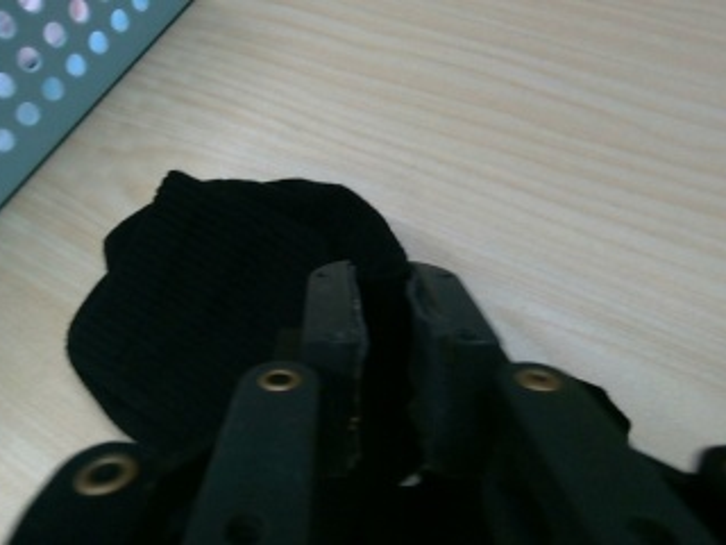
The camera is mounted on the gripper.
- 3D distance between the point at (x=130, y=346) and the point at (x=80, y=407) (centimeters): 3
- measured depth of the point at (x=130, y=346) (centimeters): 16
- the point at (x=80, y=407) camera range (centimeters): 16
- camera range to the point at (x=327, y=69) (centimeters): 23
